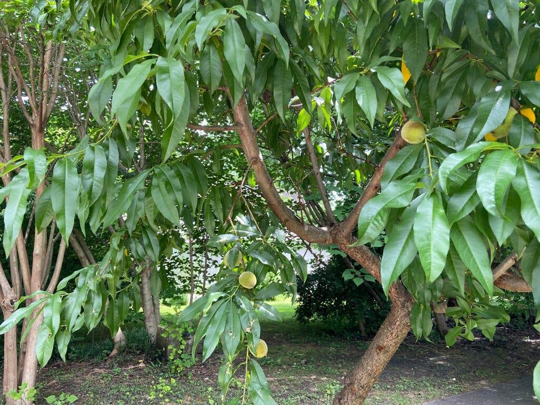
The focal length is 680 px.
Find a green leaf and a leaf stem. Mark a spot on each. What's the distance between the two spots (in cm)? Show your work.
Green leaf: pixel (399, 247), depth ~ 97.6 cm
Leaf stem: pixel (428, 157), depth ~ 110.1 cm
Difference in the image plane ~ 15.5 cm
Depth difference = 110.1 - 97.6 = 12.5 cm
Straight-line distance = sqrt(difference in the image plane**2 + depth difference**2) = sqrt(15.5**2 + 12.5**2) = 19.9 cm
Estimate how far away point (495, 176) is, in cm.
91.5
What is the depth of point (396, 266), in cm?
96.4
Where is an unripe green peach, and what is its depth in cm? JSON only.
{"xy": [505, 124], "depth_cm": 120.8}
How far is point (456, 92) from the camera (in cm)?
127.8
